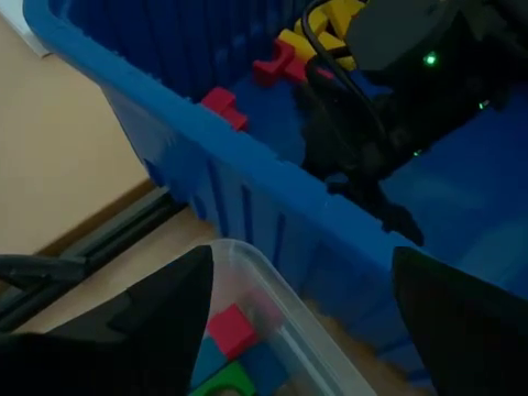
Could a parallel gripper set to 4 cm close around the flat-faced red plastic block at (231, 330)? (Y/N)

Y.

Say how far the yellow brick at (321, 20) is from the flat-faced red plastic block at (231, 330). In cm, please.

41.8

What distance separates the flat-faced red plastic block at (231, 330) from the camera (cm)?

28.6

